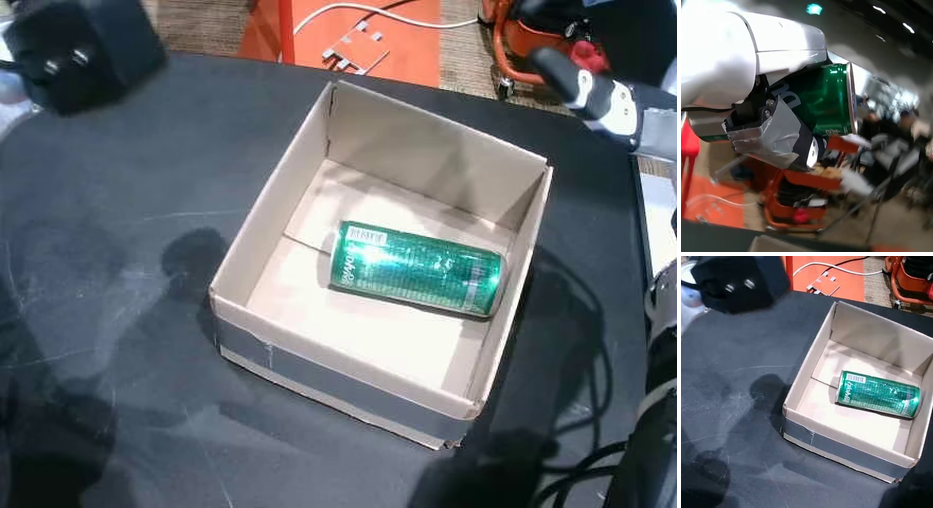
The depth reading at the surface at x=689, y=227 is 0.4 m.
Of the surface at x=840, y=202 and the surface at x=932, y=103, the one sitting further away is the surface at x=932, y=103.
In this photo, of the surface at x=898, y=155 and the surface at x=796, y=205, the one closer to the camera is the surface at x=796, y=205.
